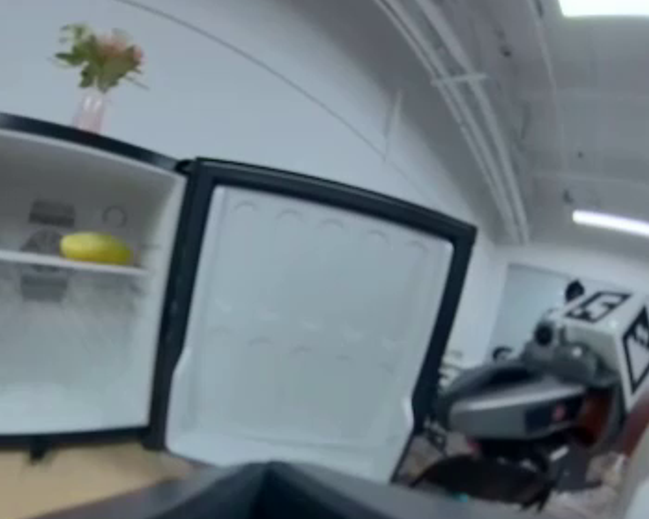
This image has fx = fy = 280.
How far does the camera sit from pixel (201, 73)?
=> It's 42.0 in away.
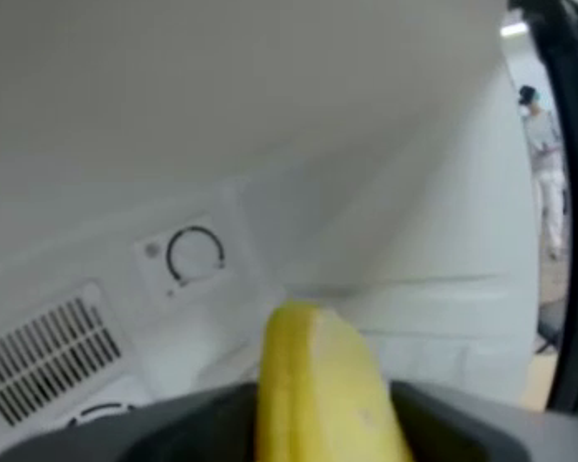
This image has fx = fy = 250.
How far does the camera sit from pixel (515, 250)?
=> It's 3.7 in away.
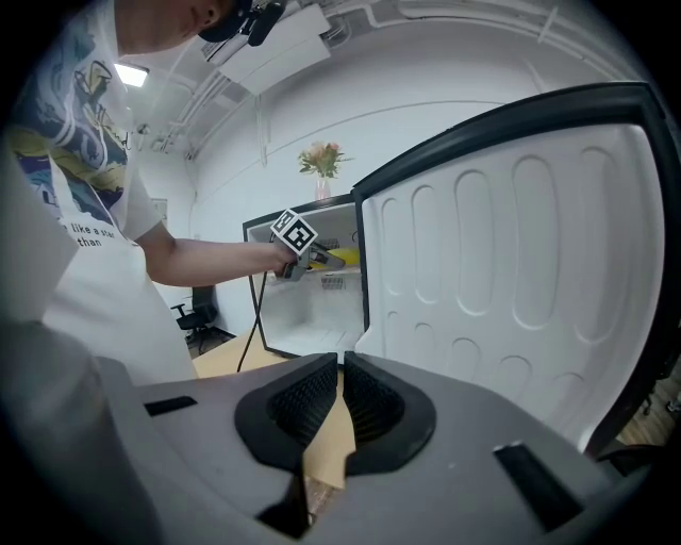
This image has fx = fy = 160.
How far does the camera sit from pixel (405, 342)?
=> It's 9.3 in away.
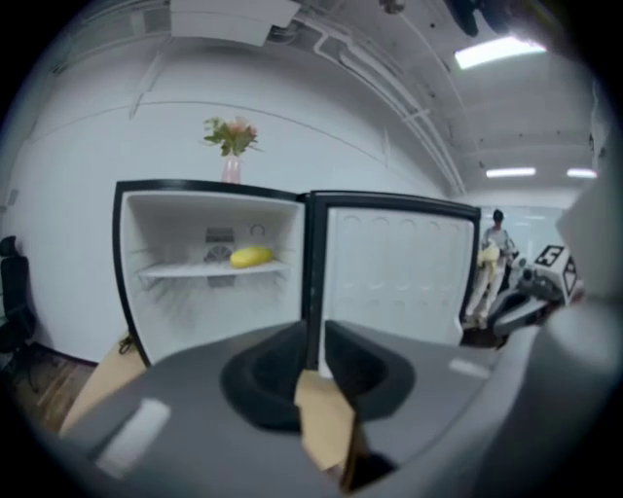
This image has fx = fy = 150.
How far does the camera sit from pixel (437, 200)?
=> It's 9.5 in away.
